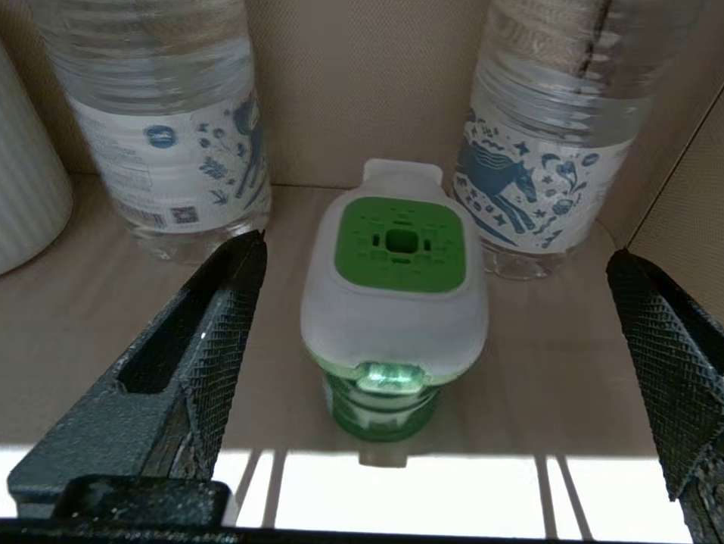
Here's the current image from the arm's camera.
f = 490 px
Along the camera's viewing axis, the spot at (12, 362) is 8.4in out.
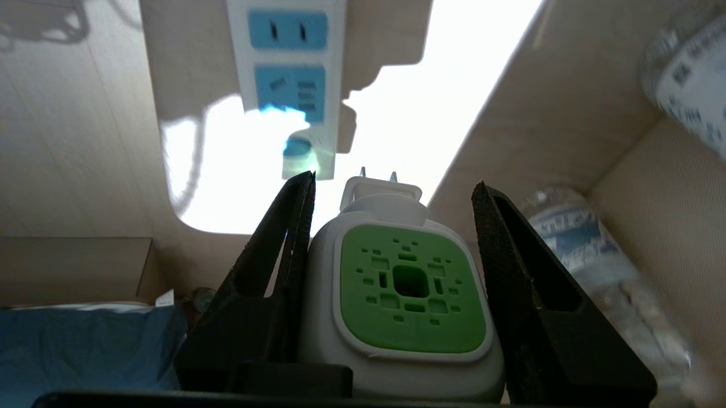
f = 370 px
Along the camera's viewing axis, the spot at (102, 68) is 37.8in out.
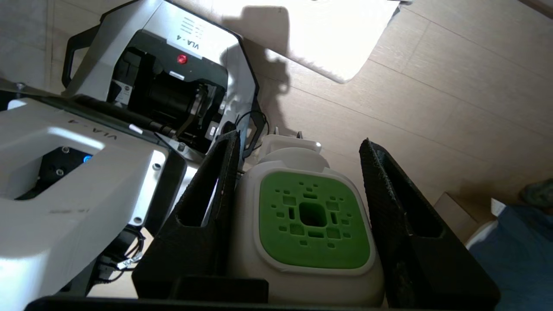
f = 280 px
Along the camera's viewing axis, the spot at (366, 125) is 46.0in out.
